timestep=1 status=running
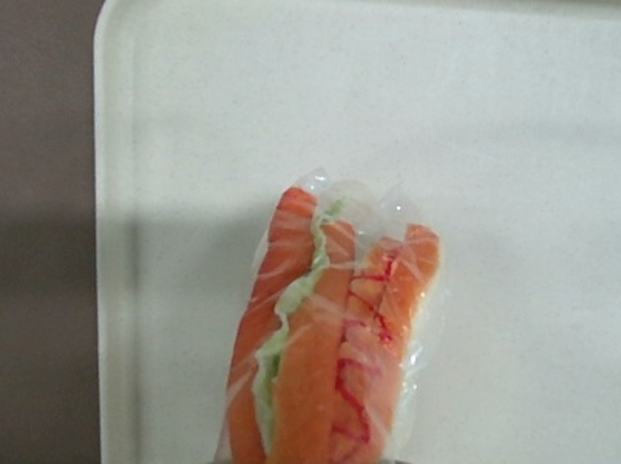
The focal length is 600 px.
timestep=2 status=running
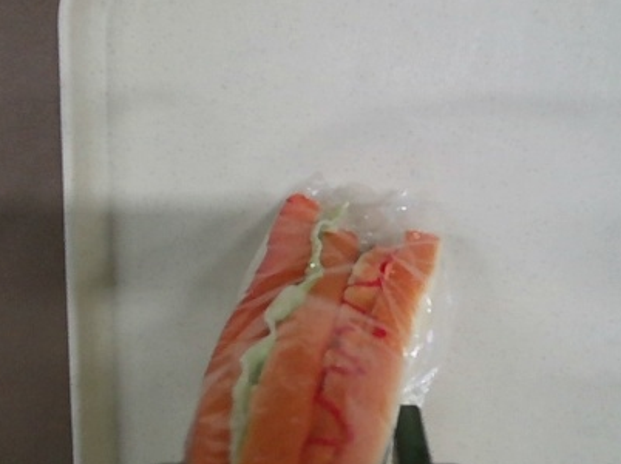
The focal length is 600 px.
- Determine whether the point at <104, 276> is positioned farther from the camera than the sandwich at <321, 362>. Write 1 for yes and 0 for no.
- 1
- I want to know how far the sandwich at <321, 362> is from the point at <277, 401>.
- Roughly 0.014 meters
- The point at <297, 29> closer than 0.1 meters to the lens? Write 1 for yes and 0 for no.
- 0
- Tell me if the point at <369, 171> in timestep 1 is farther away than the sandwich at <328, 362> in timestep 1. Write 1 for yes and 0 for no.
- 1
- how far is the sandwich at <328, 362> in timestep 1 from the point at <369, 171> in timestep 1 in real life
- Roughly 0.112 meters
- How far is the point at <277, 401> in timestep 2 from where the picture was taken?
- Roughly 0.126 meters
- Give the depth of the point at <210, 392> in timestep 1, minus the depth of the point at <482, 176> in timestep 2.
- 0.042 meters
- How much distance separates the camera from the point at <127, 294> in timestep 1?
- Roughly 0.238 meters
